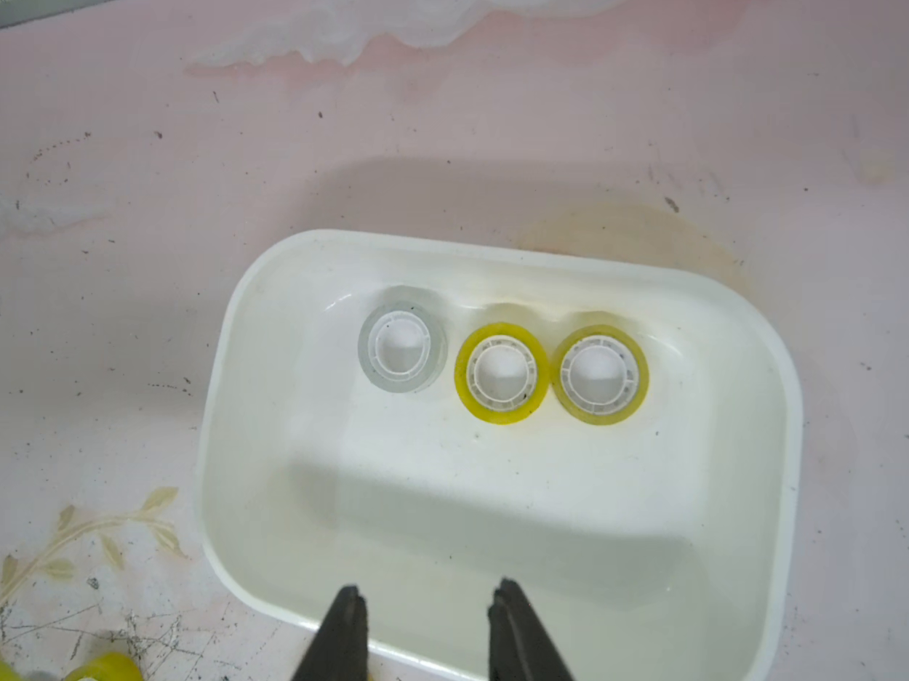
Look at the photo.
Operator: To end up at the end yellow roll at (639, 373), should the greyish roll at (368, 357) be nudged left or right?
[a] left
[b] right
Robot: b
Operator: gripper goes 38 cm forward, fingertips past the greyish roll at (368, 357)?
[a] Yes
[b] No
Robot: a
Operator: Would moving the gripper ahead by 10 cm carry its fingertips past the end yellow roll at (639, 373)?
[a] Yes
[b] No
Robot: b
